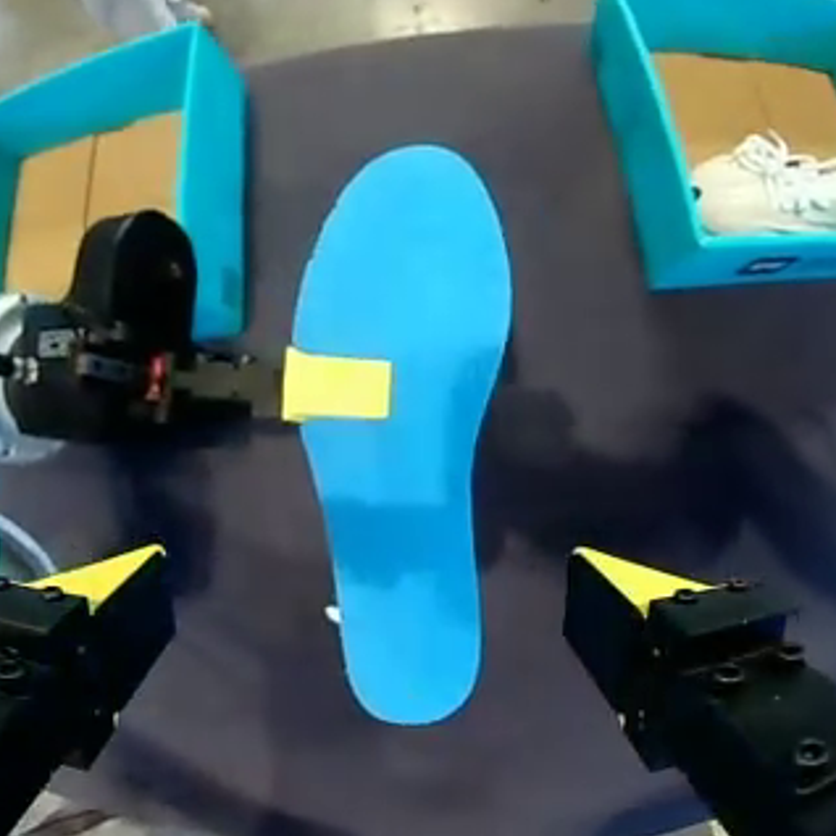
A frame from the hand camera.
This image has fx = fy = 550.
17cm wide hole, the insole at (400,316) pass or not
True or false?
True.
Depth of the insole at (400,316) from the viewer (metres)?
It's roughly 0.221m from the lens.
